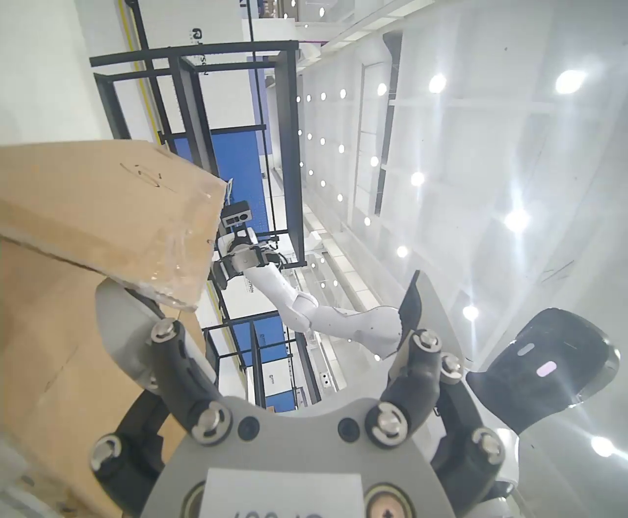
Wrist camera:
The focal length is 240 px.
How far is the surface at (311,246) from me, looking through this camera (feet)? No need to be exact.
21 feet.

Quick one: depth of the surface at (204,49) (feet)? No need to be exact.
2 feet.

What's the straight distance from the surface at (476,29) over to the surface at (204,49) (feet)? No need to be exact.
15 feet.

